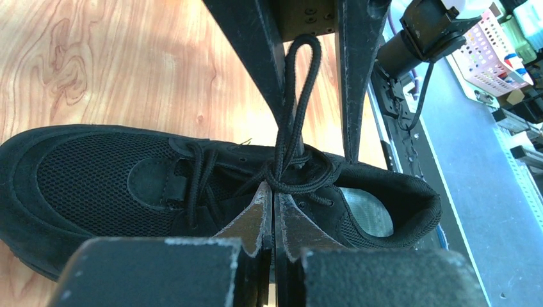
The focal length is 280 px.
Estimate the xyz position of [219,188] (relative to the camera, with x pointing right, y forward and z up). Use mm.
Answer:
(-31, 153, -18)

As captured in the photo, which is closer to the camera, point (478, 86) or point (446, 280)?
point (446, 280)

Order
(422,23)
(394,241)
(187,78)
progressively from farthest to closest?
1. (422,23)
2. (187,78)
3. (394,241)

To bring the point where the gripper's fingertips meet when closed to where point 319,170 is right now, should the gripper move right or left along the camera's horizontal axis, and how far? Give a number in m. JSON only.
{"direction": "right", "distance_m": 0.024}

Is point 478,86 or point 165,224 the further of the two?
point 478,86

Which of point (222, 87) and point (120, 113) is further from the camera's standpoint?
point (222, 87)

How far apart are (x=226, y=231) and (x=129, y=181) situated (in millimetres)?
77

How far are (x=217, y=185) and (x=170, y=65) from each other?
0.540 ft

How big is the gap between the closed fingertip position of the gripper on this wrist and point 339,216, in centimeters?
4.4

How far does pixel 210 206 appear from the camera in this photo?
0.479 feet

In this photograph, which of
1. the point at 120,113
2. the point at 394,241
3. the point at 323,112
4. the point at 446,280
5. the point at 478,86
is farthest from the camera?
the point at 478,86

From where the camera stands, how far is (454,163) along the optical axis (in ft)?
1.62

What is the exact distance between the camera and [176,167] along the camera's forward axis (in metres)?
0.15

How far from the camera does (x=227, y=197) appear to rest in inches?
6.03

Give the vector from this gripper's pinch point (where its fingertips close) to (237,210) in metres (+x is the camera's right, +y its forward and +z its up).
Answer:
(-0.020, 0.002, -0.012)

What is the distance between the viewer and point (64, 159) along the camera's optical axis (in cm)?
13.2

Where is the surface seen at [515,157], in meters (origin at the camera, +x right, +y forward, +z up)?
(0.599, 0.687, -0.004)

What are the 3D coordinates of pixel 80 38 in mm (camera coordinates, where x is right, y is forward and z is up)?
(-162, 226, 98)

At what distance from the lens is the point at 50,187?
0.13 m

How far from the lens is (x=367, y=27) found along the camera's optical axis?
0.11 m

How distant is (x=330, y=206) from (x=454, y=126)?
0.54m

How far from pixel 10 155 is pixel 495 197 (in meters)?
0.69

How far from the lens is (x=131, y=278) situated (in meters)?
0.03

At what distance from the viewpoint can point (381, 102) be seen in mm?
440

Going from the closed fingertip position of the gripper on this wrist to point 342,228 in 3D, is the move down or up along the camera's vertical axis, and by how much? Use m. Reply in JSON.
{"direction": "down", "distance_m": 0.025}

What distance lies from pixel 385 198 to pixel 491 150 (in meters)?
0.56

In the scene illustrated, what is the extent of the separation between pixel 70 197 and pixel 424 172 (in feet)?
1.44
